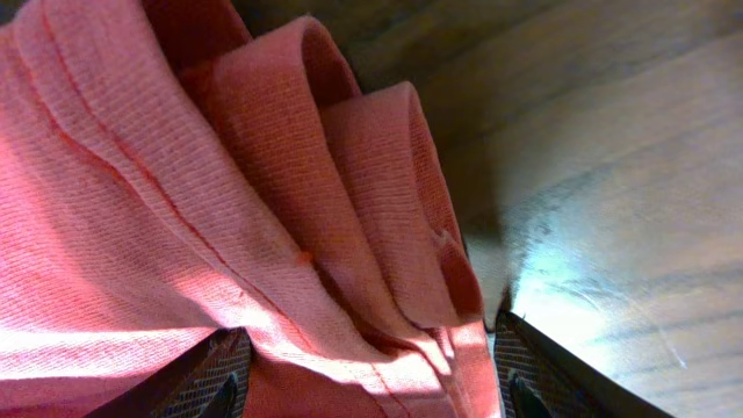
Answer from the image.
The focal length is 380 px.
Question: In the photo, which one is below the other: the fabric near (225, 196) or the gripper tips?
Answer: the gripper tips

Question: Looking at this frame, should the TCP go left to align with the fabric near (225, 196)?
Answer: yes

